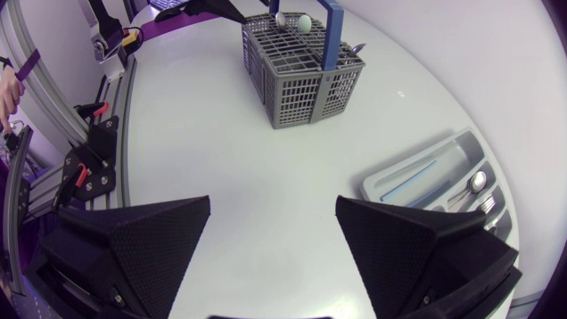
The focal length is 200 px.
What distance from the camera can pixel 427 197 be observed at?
0.945 feet

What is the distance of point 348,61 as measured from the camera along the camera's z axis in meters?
0.266

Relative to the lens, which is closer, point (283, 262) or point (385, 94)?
point (283, 262)

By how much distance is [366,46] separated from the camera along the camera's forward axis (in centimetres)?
52.9

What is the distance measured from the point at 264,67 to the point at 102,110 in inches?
13.77

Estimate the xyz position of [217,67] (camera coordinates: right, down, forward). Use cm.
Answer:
(-15.4, -21.4, 41.9)

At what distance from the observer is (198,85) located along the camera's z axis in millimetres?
386

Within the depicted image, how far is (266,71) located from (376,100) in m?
0.262

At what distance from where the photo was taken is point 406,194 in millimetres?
294

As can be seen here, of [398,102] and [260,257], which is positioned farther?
[398,102]

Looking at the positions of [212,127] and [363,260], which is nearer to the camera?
[363,260]

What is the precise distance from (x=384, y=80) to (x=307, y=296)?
1.623 feet

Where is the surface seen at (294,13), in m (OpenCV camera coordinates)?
(0.027, -0.311, 0.353)

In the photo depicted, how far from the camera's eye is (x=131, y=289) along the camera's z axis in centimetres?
3.6

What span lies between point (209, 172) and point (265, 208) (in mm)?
100

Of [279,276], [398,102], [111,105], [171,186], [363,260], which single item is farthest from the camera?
[398,102]

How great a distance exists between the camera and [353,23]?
62.5 cm

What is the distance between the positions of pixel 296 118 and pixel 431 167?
0.945 feet

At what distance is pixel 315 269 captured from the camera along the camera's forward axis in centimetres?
23.7

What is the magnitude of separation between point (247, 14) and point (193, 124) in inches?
21.09

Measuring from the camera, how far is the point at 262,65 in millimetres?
282

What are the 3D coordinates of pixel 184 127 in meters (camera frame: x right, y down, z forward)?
(-0.176, -0.055, 0.330)

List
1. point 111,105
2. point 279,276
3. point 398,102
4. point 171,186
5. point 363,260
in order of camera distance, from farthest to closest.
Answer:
point 398,102 → point 111,105 → point 171,186 → point 279,276 → point 363,260
